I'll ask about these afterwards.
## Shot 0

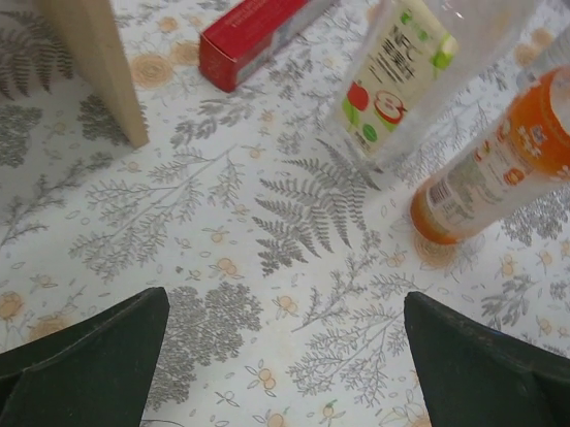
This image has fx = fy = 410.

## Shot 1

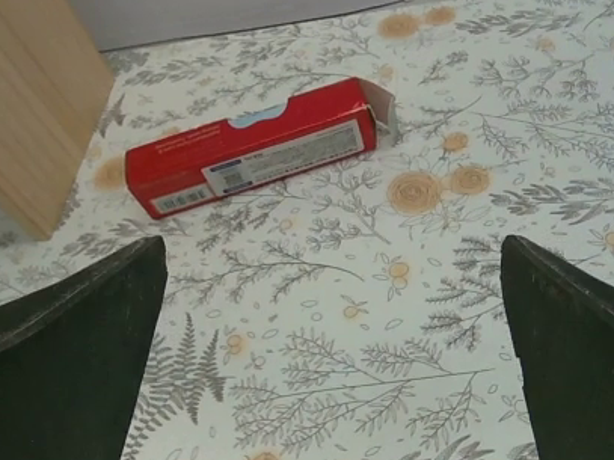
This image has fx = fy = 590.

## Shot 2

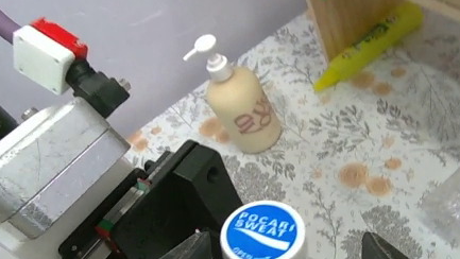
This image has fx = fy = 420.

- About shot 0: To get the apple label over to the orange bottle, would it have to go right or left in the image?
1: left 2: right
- 2
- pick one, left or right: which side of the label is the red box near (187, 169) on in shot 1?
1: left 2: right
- 1
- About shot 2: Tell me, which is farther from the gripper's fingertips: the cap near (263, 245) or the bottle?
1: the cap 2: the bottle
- 2
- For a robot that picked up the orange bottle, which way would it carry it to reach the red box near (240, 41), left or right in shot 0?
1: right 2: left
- 2
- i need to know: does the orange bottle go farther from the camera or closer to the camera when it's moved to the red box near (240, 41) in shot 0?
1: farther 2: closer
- 1
